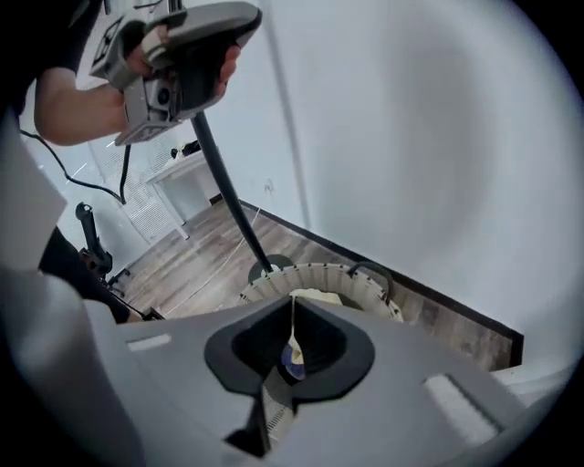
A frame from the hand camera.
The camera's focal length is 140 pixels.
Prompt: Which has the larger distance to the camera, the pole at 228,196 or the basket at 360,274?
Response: pole

